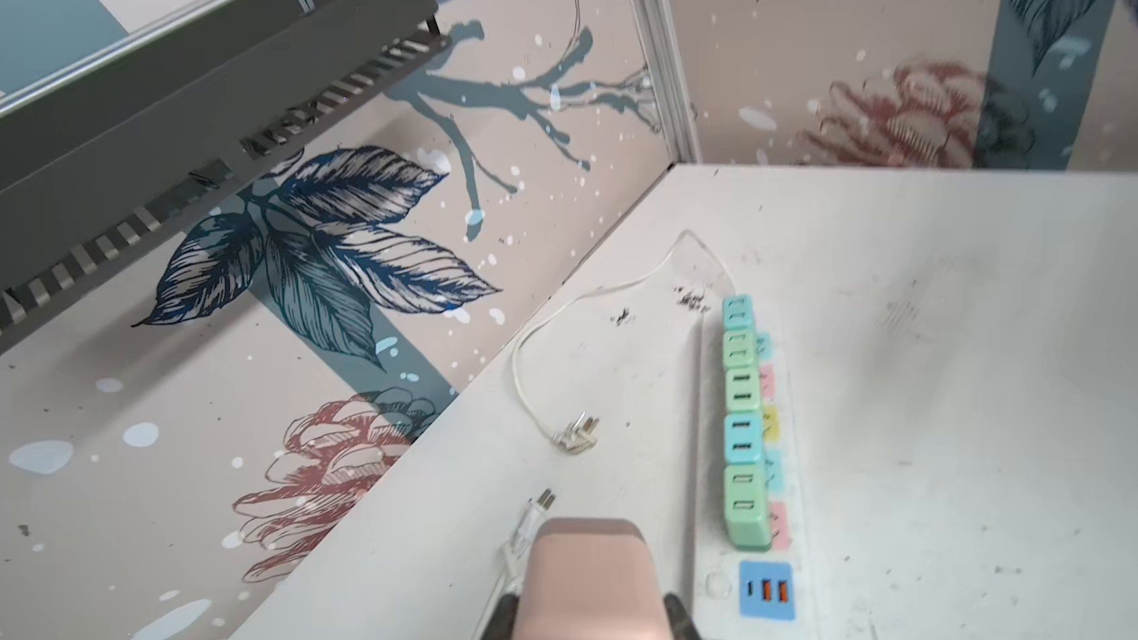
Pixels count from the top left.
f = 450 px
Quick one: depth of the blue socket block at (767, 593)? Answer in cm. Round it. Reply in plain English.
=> In camera coordinates, the blue socket block at (767, 593) has a depth of 31 centimetres.
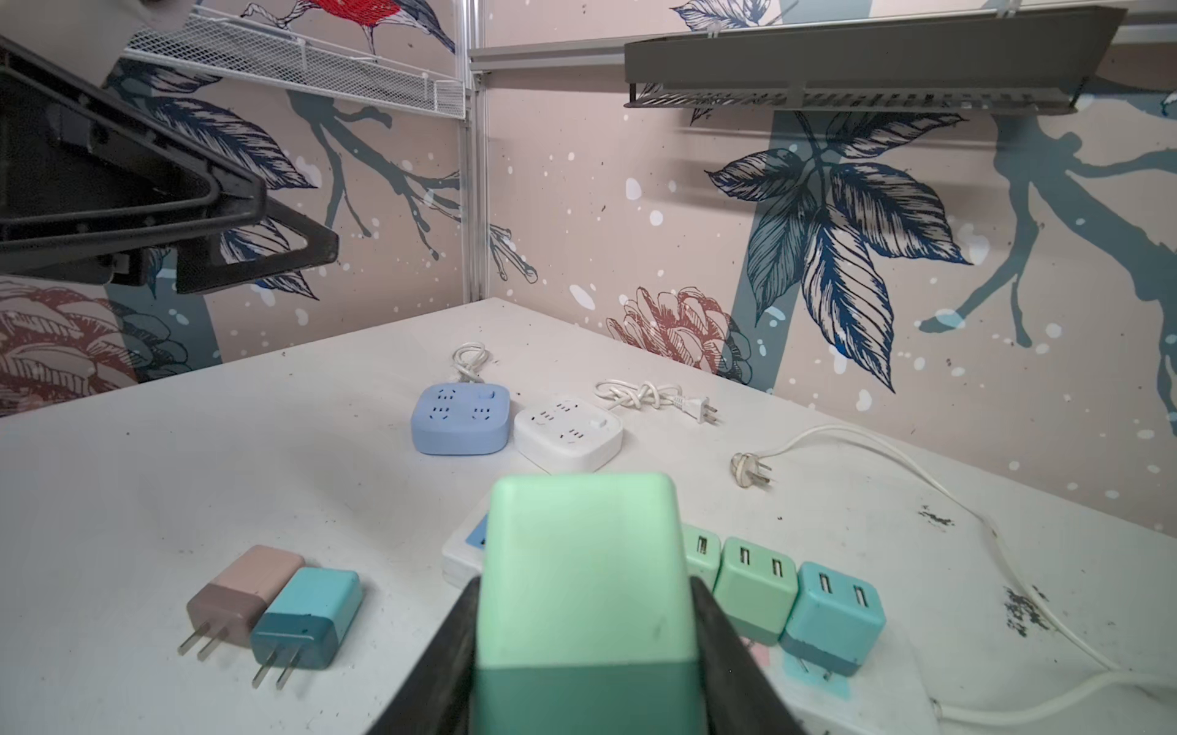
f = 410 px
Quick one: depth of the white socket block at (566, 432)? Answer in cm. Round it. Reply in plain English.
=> In camera coordinates, the white socket block at (566, 432) has a depth of 42 centimetres.
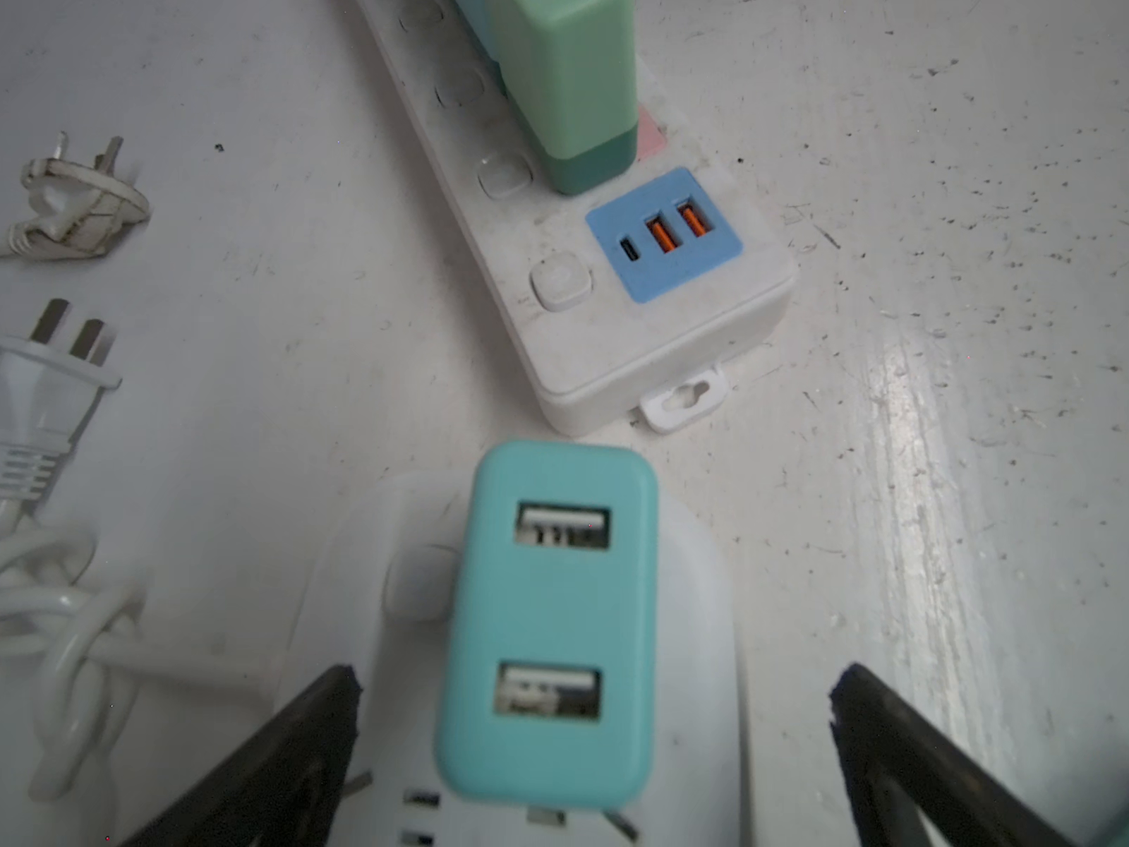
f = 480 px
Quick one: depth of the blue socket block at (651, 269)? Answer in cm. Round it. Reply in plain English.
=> In camera coordinates, the blue socket block at (651, 269) has a depth of 13 centimetres.
